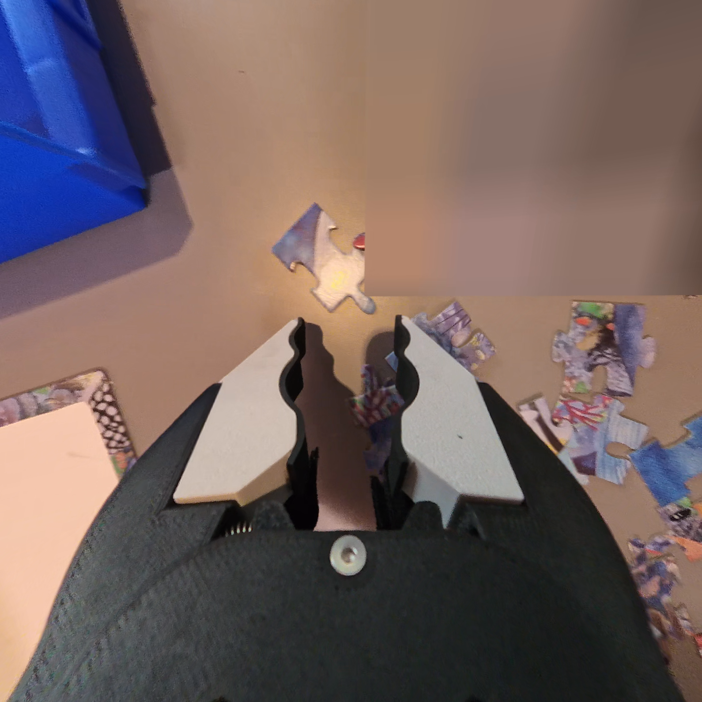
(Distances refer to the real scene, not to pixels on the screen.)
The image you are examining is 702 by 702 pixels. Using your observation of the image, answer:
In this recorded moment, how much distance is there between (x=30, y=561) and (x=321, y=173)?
292 mm

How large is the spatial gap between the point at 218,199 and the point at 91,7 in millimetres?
115

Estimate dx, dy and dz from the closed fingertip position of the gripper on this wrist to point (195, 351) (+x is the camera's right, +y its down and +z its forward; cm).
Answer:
(-8.8, 1.6, 1.3)

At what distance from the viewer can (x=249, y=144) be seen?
0.501 feet

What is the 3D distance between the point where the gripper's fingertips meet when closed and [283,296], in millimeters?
40

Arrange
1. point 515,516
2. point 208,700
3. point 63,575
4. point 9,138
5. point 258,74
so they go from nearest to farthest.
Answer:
point 208,700
point 515,516
point 9,138
point 258,74
point 63,575

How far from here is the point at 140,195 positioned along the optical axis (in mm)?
154

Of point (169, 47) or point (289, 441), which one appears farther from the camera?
point (169, 47)

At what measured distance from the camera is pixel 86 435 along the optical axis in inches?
6.84

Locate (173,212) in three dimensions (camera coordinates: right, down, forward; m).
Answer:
(-0.096, -0.074, 0.159)

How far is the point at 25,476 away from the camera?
0.18 metres

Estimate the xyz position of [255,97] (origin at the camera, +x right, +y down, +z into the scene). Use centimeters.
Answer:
(-4.9, -13.0, 15.0)

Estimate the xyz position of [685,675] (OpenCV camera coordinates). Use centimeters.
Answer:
(18.4, 17.8, 16.2)

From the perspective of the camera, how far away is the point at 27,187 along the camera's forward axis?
0.11 metres

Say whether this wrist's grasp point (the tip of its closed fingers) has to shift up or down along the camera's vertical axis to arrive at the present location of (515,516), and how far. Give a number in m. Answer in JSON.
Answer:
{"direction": "down", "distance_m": 0.048}

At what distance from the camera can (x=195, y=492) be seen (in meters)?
0.06

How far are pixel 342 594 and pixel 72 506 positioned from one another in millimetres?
222

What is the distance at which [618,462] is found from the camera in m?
0.15

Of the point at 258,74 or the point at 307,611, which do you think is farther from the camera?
the point at 258,74

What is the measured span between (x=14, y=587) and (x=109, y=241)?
0.23 m

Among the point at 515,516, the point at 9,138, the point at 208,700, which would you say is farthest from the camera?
the point at 9,138

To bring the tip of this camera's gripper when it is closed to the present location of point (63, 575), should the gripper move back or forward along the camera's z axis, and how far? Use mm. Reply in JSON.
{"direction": "forward", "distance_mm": 31}

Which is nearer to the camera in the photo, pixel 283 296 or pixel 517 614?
pixel 517 614

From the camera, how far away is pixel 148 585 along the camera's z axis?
46 mm

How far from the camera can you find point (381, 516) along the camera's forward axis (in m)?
0.16

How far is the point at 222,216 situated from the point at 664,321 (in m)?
0.23

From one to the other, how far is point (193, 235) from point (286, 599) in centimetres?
17.0
